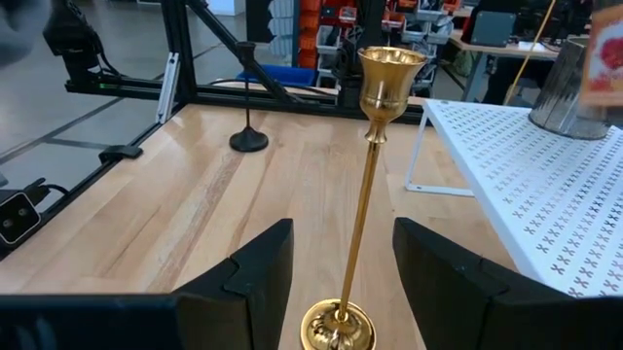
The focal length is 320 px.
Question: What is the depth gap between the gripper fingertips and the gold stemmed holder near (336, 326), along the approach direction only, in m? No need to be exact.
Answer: Roughly 0.11 m ahead of the tips.

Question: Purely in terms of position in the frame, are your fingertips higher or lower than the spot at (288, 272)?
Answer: In the frame, the fingertips appear higher than the spot at (288, 272).

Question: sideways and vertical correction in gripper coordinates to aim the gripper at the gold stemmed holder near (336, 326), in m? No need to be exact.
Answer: You'd move 0.01 m to the right and 0.16 m down.

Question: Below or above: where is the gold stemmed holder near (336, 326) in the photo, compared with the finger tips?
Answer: The gold stemmed holder near (336, 326) appears below the finger tips in the photo.

